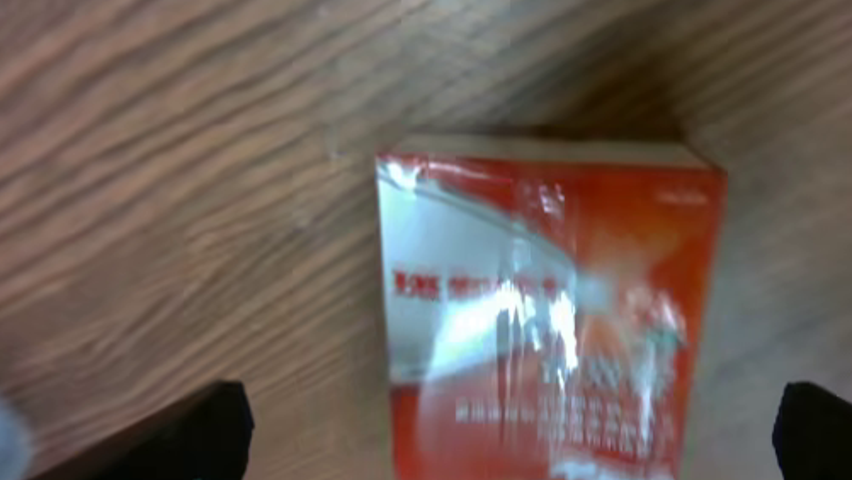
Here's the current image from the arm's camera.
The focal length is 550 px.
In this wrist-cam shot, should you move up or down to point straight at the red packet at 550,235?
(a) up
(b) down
(a) up
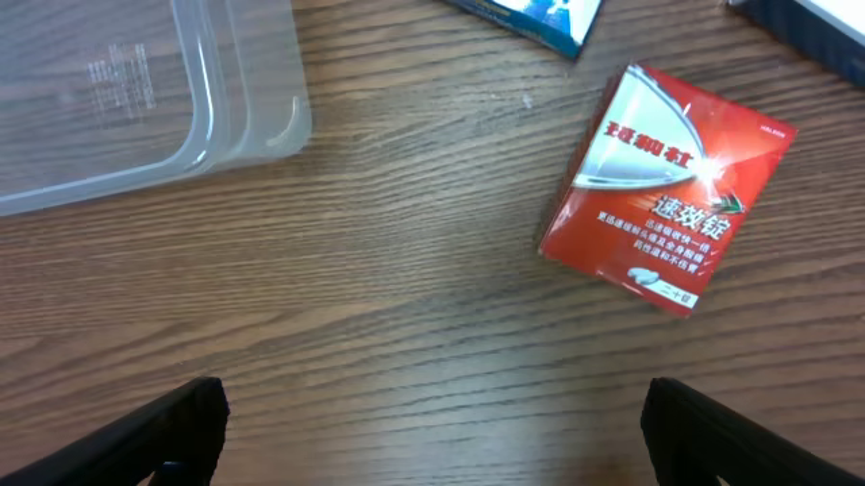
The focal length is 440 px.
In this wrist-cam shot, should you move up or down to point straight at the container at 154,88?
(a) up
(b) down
(a) up
